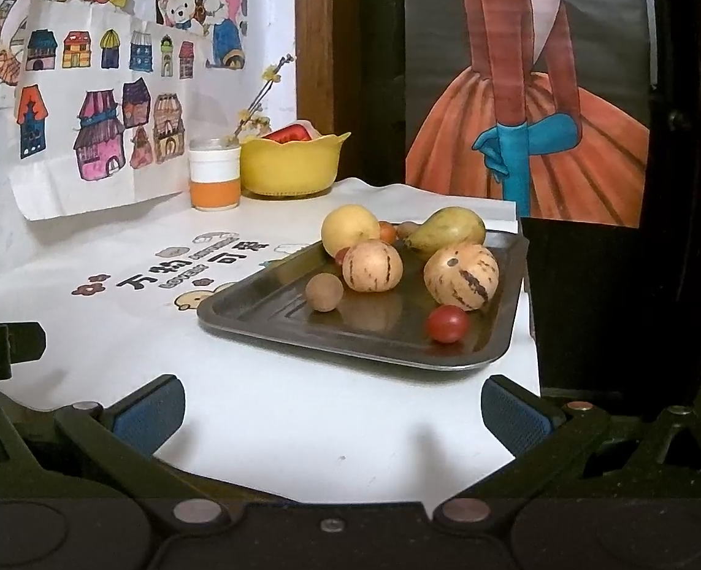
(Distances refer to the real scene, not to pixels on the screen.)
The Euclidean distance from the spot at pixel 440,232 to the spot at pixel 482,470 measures 26 cm.
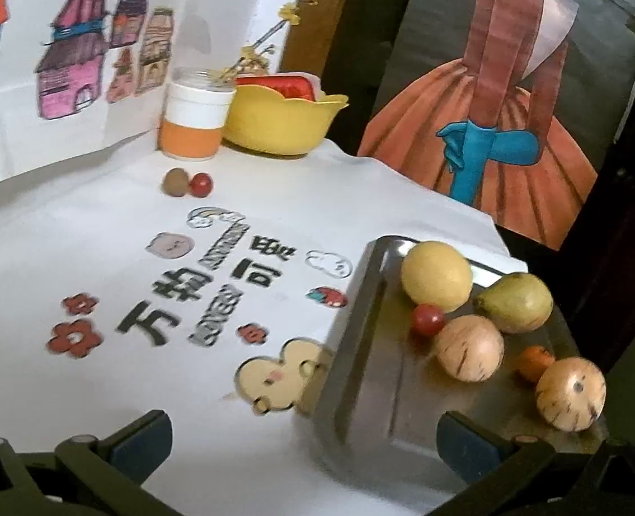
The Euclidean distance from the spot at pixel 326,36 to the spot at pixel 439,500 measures 70 cm.
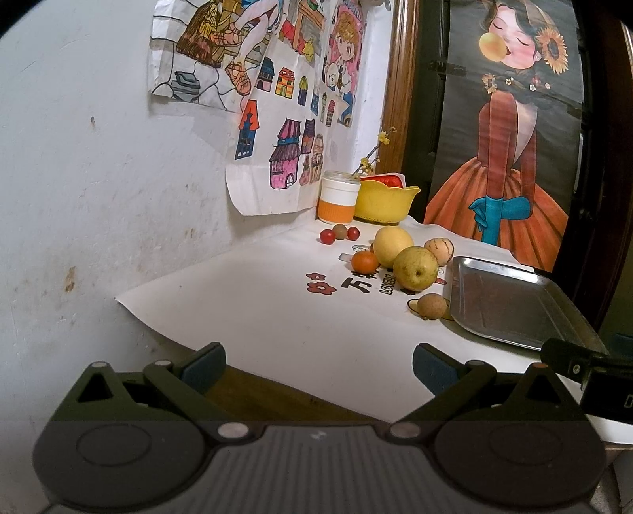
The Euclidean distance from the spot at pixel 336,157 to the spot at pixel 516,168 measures 71 cm.
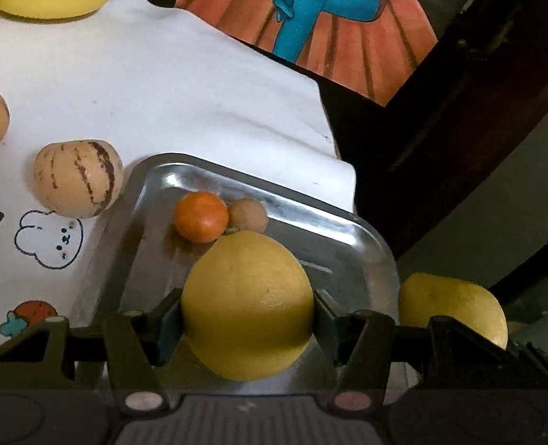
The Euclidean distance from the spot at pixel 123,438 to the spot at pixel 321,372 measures 17 cm.
